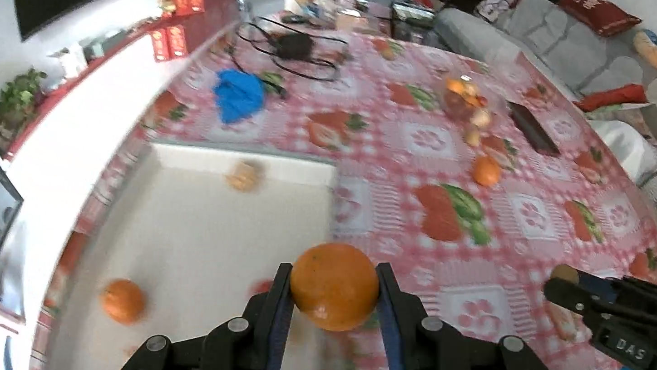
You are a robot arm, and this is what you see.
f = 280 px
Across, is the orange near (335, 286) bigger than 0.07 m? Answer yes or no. No
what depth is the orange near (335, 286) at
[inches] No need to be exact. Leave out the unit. 4
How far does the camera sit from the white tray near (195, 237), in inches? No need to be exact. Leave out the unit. 9
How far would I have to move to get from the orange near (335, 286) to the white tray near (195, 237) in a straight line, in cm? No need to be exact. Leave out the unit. 18
